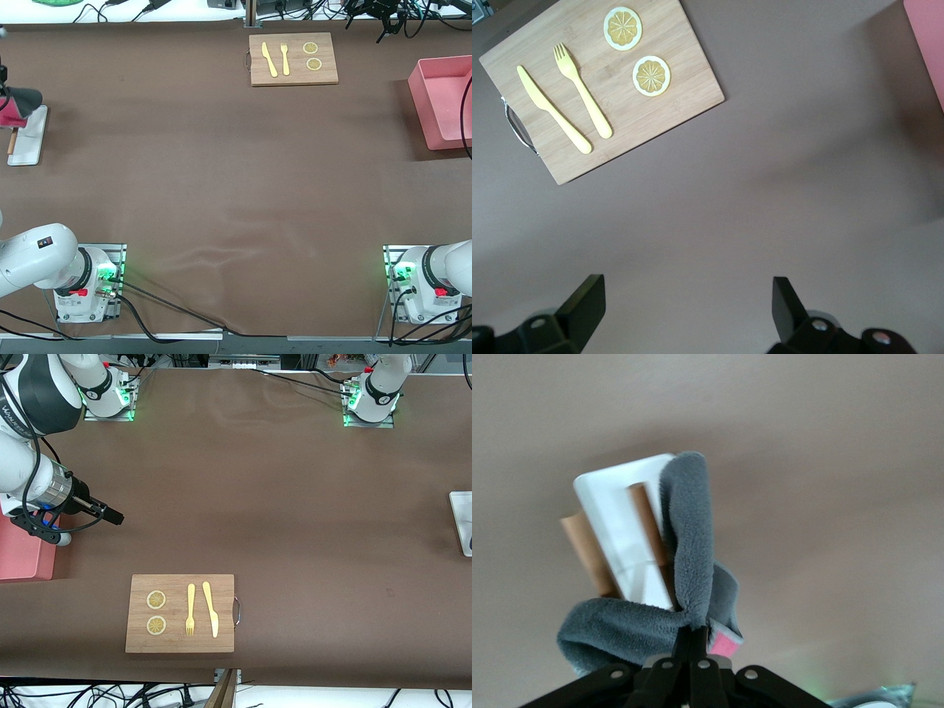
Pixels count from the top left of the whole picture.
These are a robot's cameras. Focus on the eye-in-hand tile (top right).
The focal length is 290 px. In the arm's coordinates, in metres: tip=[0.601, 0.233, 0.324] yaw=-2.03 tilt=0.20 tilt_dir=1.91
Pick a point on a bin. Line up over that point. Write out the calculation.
Bin: pixel (931, 43)
Where the gripper would land: (727, 165)
Offset right in the picture ≈ 0.265 m
Offset up in the picture ≈ 0.171 m
Picture right, in the arm's axes = (cos(yaw), sin(yaw)) = (cos(-2.03), sin(-2.03)) = (-0.443, -0.896)
Picture up, in the arm's axes = (-sin(yaw), cos(yaw)) = (0.896, -0.443)
Move = offset right × picture right + offset up × picture up = 0.265 × (-0.443, -0.896) + 0.171 × (0.896, -0.443) = (0.036, -0.313) m
New position = tip + move = (0.601, 0.233) + (0.036, -0.313) = (0.637, -0.080) m
Length of the move = √(0.036² + (-0.313)²) = 0.315 m
Lined up before moving (within 0.02 m)? 0.315 ≥ 0.02, so no
